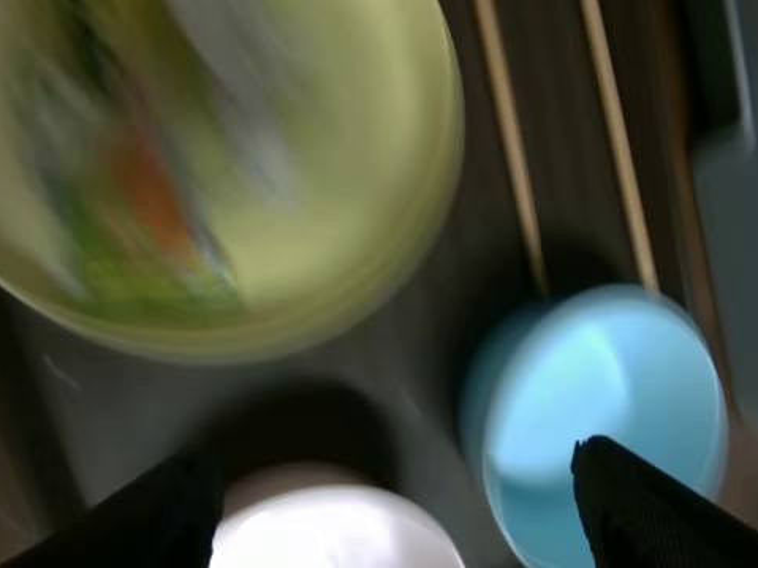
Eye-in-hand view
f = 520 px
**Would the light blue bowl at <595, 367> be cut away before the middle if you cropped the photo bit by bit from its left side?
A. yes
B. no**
B.

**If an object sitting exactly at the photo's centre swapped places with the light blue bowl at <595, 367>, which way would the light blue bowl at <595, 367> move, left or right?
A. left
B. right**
A.

